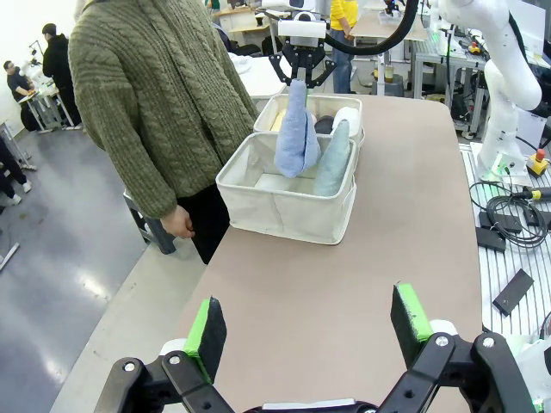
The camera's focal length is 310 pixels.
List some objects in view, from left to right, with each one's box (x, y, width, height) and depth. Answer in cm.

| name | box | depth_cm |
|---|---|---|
| white fabric storage basket | [216, 133, 142, 111] | 65.8 |
| white fabric storage basket | [254, 94, 110, 54] | 92.8 |
| yellow cloth | [270, 109, 17, 23] | 93.1 |
| dark gray rolled cloth | [314, 115, 20, 19] | 89.4 |
| black rectangular plastic part | [475, 227, 31, 26] | 75.3 |
| black rectangular plastic part | [479, 211, 44, 22] | 76.6 |
| black rectangular plastic part | [493, 268, 41, 49] | 62.5 |
| black rectangular plastic part | [523, 208, 28, 22] | 76.0 |

